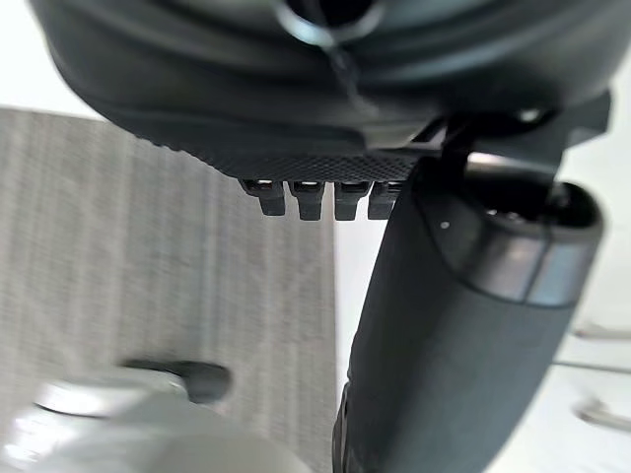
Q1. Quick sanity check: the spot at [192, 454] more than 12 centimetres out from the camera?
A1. yes

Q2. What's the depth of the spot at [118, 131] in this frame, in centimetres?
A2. 57.9 centimetres

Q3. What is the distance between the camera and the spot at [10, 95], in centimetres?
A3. 49.0 centimetres

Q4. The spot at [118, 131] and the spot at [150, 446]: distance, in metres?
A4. 0.604 metres

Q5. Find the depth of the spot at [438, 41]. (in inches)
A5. 1.5 inches

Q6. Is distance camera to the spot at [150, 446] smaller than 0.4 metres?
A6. yes

